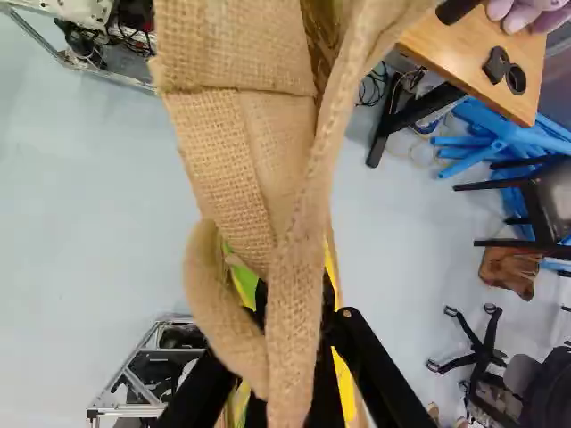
nearest pick (the point at (352, 323), the point at (404, 298)): The point at (352, 323)
distance from camera to the point at (268, 396): 3.3 in
true distance the point at (516, 318) to the point at (352, 323): 92.1 in
camera-to-point at (172, 376) distance: 26.9 in
the point at (90, 198) / the point at (172, 376) distance: 32.7 in
nearer to lens (the point at (516, 318) / the point at (424, 50)): The point at (424, 50)
distance camera to the point at (90, 198): 36.6 in
